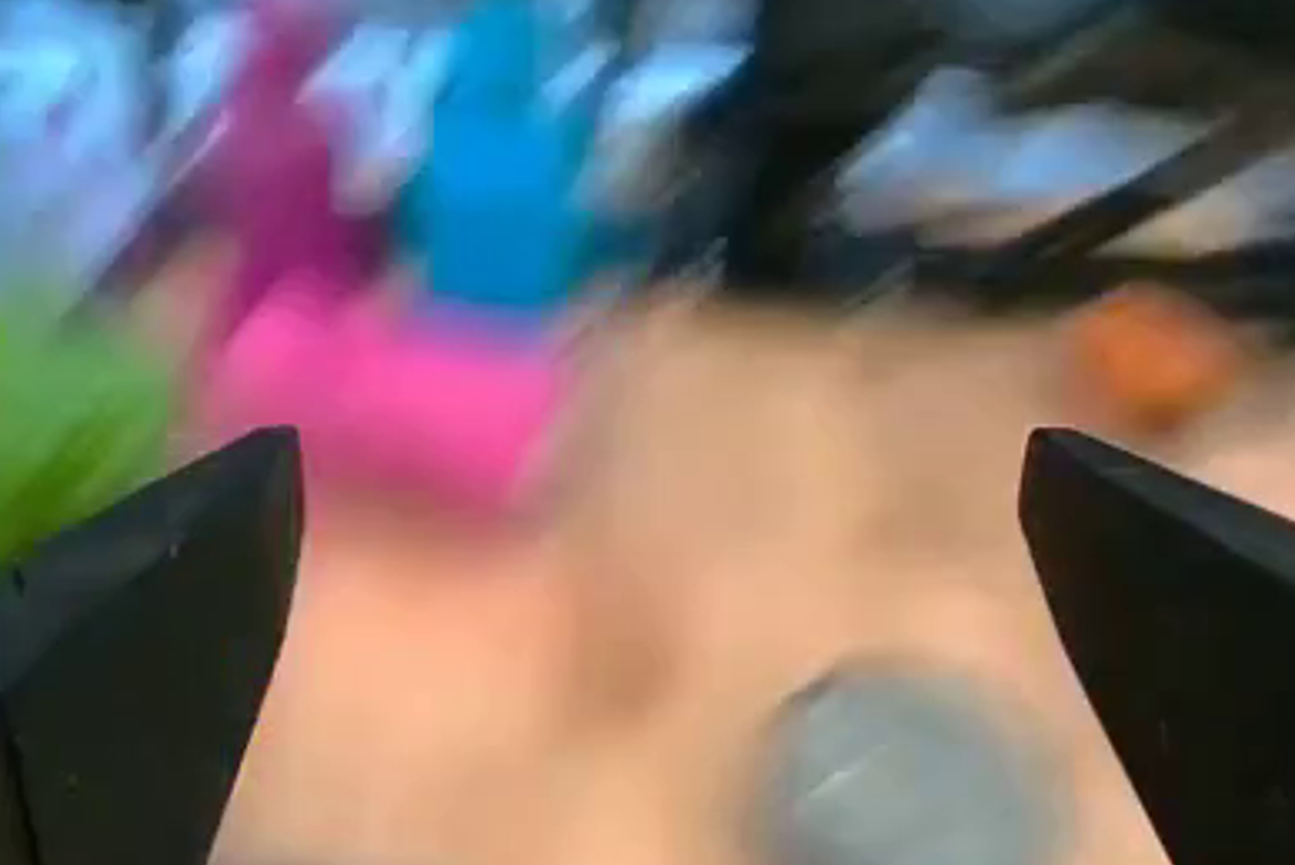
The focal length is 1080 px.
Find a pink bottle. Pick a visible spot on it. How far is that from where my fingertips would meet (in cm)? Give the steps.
Where the fingertips would meet: pixel (650, 473), depth ≈ 11.0 cm
Pink bottle: pixel (418, 399), depth ≈ 44.9 cm
Forward = object depth - fingertip depth = 44.9 - 11.0 = 33.9 cm
Right of the fingertips ≈ -6.5 cm
Down from the fingertips ≈ 2.8 cm
Total distance = √(forward² + right² + down²) = √(33.9² + (-6.5)² + 2.8²) = 34.6 cm
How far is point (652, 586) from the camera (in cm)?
44.5
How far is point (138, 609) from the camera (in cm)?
7.3
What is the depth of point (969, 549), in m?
0.480
